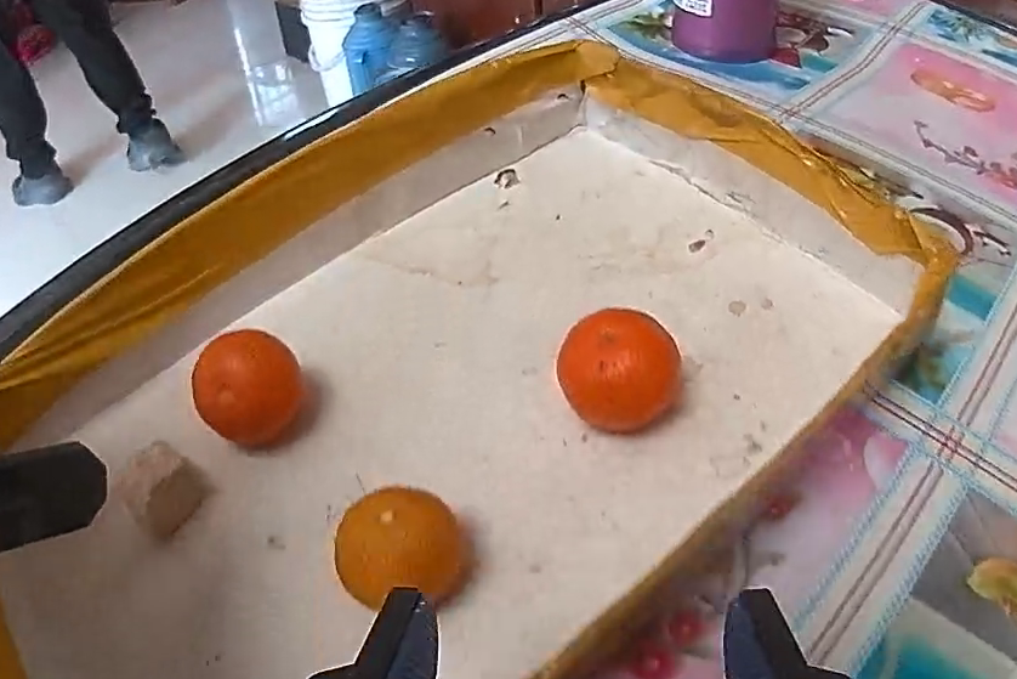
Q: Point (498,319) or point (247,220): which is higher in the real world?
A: point (247,220)
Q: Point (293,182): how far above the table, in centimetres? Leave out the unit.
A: 3.7
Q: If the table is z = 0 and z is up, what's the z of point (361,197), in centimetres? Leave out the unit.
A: 1.8
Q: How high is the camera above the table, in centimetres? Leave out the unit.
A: 18.0
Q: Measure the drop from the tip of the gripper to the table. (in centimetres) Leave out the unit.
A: 5.5
